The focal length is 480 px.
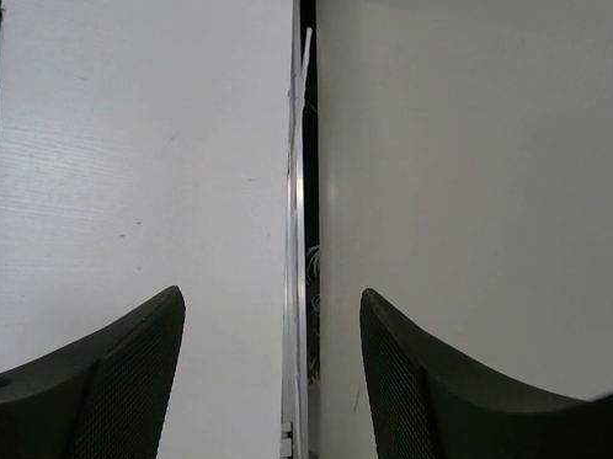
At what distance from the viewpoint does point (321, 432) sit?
0.61m

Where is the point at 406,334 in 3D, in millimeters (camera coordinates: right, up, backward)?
(22, -23, -104)

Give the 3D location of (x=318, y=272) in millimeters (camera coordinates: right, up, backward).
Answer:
(15, -58, -645)

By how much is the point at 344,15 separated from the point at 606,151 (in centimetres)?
40.9

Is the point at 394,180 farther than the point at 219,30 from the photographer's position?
No

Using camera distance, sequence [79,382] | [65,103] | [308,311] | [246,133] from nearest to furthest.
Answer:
[79,382]
[65,103]
[246,133]
[308,311]

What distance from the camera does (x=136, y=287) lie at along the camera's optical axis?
0.50 metres

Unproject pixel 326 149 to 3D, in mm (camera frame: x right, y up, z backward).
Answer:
(27, 107, -652)

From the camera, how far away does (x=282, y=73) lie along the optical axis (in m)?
0.62

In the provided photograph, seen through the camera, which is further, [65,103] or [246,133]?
[246,133]

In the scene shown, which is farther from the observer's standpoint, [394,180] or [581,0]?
[394,180]

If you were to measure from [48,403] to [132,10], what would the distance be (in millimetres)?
574

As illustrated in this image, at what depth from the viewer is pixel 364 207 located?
568mm

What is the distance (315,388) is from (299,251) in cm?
17.9

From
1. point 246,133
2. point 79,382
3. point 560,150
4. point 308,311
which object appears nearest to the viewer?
point 79,382

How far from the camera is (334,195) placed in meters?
0.63

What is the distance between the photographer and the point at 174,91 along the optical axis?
1.815 feet

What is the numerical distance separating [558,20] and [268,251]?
0.36m

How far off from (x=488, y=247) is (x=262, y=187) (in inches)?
11.14

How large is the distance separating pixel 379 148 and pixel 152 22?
0.979 feet

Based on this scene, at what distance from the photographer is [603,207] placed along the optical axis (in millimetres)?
322

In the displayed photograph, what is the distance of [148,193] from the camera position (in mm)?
524

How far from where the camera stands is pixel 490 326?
1.300ft
